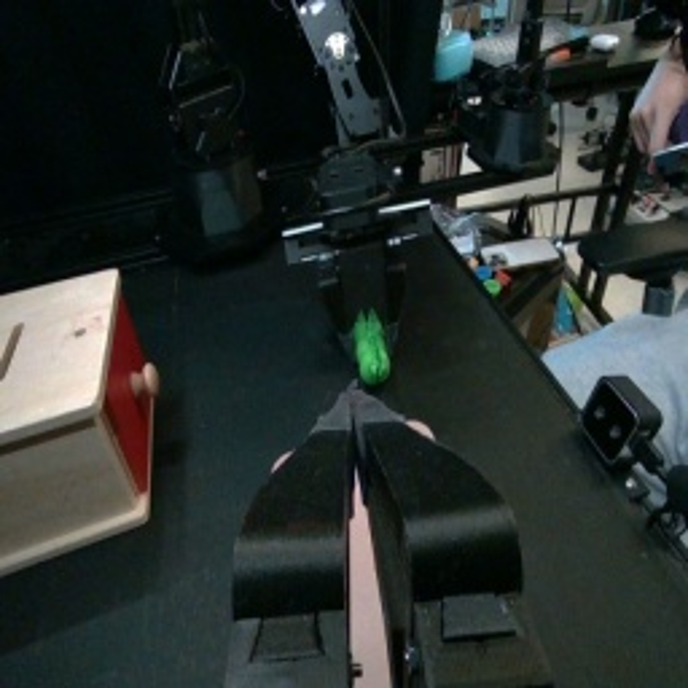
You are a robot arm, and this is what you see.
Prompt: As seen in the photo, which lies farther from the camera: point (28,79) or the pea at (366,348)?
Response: The more distant is point (28,79).

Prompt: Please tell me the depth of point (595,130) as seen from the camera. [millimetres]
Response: Roughly 2736 mm.

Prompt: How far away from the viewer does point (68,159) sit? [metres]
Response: It's about 0.675 m away.

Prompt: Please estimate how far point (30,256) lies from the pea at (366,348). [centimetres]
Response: The distance is about 54.6 cm.

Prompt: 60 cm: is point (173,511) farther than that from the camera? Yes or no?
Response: No

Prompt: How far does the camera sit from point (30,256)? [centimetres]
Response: Roughly 63.0 cm from the viewpoint.

